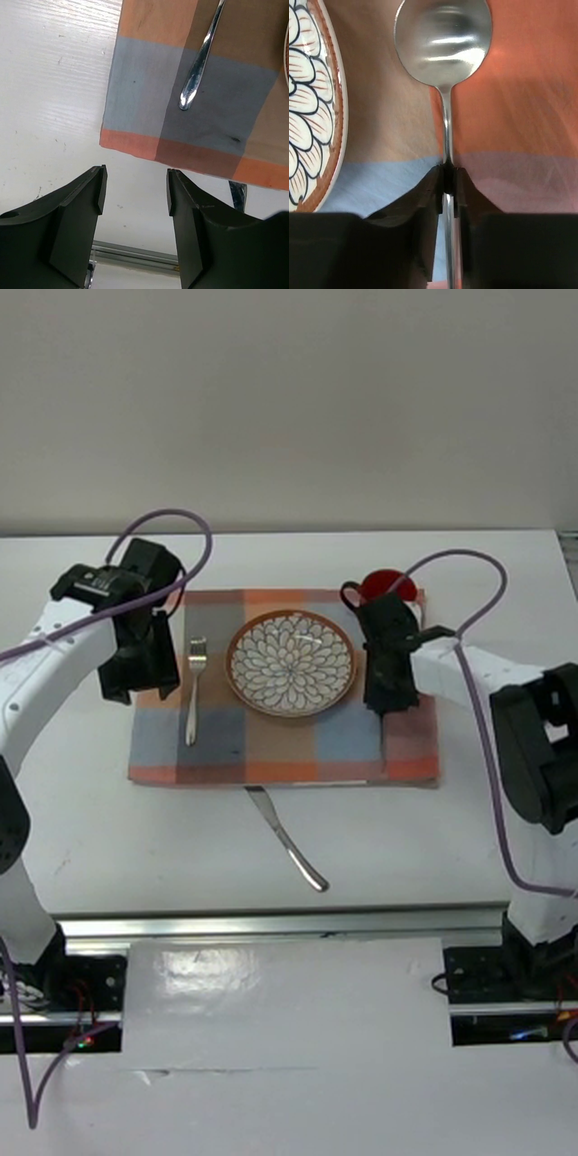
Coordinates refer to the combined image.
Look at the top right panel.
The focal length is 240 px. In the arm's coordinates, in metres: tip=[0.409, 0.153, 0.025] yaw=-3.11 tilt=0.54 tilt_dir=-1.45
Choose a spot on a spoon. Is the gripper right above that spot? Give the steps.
Spoon: pixel (442, 42)
Spot straight below the gripper: (448, 173)
Gap right in the picture ≈ -0.002 m
Gap up in the picture ≈ 0.076 m
Picture right, in the arm's axes = (cos(yaw), sin(yaw)) = (cos(-3.11), sin(-3.11)) = (-1.000, -0.032)
Picture up, in the arm's axes = (-sin(yaw), cos(yaw)) = (0.032, -1.000)
Move = gap right × picture right + gap up × picture up = -0.002 × (-1.000, -0.032) + 0.076 × (0.032, -1.000) = (0.004, -0.076) m
Target = tip + move = (0.409, 0.153) + (0.004, -0.076) = (0.413, 0.077) m
Distance to move = √(0.004² + (-0.076)²) = 0.076 m
Lined up (within 0.02 m)? 0.076 ≥ 0.02, so no
